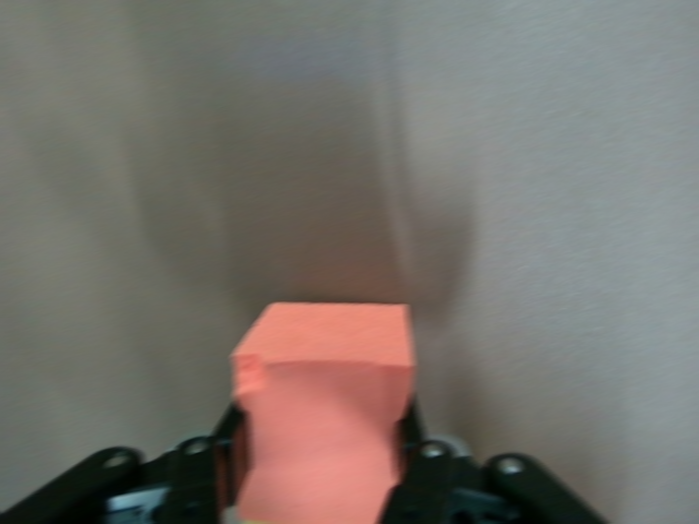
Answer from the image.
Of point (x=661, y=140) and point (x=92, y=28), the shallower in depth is point (x=661, y=140).
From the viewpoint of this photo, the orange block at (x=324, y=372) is 132 millimeters away.
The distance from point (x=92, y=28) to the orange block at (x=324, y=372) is 173 millimeters.
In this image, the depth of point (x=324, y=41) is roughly 161 millimeters.
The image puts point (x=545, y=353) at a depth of 177 millimeters.
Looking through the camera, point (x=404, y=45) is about 156 millimeters away.
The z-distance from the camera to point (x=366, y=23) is 156 millimeters.
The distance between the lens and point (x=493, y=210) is 165 millimeters.
